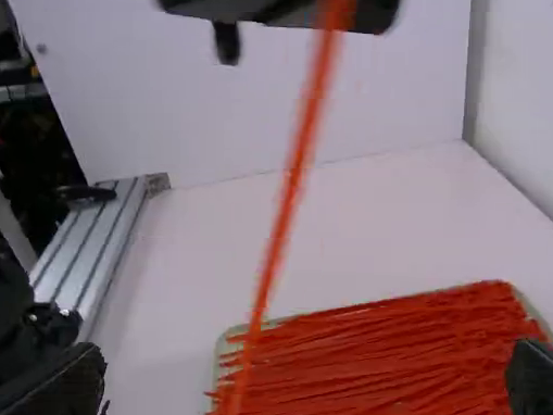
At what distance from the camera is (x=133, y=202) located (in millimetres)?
781

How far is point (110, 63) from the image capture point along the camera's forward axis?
0.745 meters

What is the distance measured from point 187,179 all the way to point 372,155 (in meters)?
0.377

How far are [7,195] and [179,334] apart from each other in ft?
5.365

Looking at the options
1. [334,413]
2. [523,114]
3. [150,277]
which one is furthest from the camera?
[523,114]

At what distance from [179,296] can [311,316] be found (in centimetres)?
19.3

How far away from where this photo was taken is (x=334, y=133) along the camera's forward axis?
2.742ft

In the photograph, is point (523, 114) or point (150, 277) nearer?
point (150, 277)

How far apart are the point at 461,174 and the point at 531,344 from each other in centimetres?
73.3

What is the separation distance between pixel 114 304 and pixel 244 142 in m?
0.385

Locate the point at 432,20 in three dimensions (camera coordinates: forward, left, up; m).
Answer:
(0.742, -0.280, 0.336)

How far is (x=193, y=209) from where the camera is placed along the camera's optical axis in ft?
2.594

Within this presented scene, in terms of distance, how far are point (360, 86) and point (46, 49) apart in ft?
1.786

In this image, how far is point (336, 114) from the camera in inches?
32.15

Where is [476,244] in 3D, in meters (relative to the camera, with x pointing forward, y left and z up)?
(0.587, -0.285, -0.053)

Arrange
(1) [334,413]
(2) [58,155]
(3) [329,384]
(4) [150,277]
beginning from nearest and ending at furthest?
(1) [334,413] < (3) [329,384] < (4) [150,277] < (2) [58,155]

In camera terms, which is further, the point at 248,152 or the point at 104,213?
the point at 248,152

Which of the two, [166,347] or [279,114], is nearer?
[166,347]

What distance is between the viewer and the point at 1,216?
112.1 centimetres

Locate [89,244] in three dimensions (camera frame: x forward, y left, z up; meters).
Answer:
(0.680, 0.289, -0.058)

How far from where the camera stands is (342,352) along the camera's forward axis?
1.536ft

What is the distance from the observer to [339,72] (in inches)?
30.55

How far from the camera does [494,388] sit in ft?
1.297
